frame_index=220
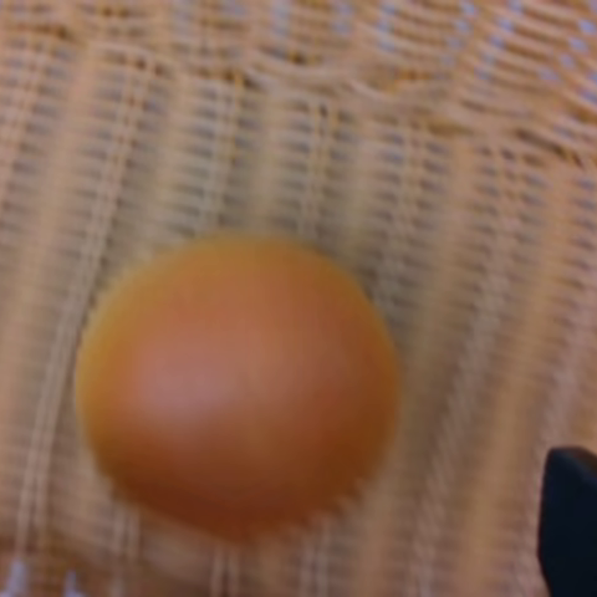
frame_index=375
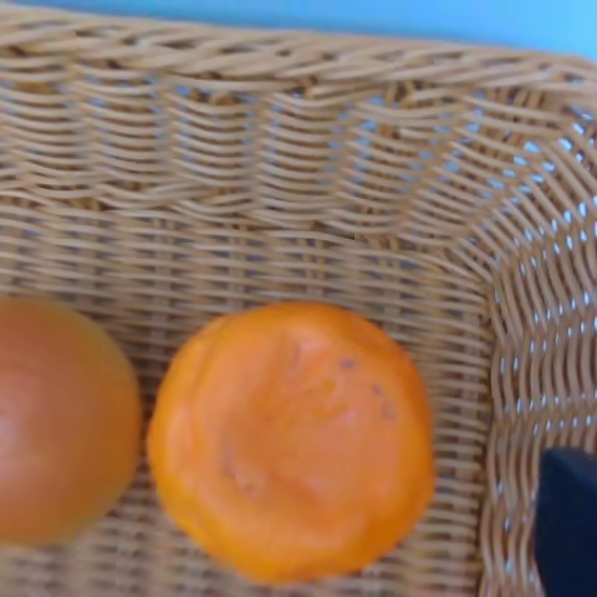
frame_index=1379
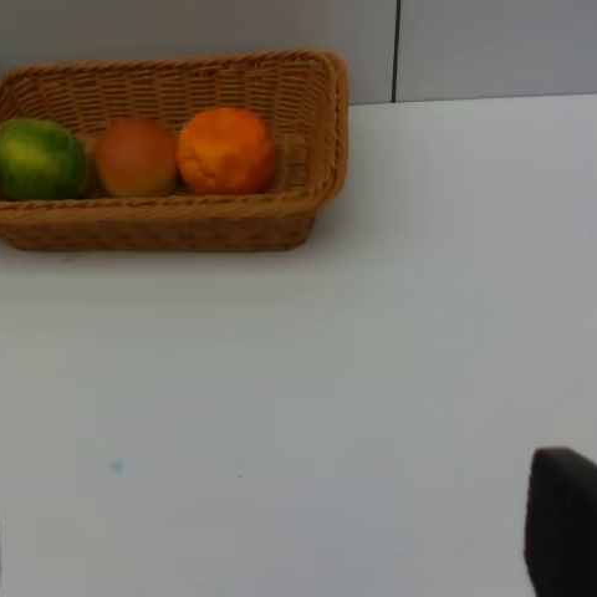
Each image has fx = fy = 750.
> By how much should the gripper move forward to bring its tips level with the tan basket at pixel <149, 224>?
40.3 cm.
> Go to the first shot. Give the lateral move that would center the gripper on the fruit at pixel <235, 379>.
0.4 cm left.
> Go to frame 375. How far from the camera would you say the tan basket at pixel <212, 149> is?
22.9 cm.
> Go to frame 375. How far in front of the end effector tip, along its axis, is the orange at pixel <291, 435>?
6.3 cm.
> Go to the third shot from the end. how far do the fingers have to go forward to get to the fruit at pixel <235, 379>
3.0 cm.
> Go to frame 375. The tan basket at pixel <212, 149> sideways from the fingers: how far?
1.1 cm left.
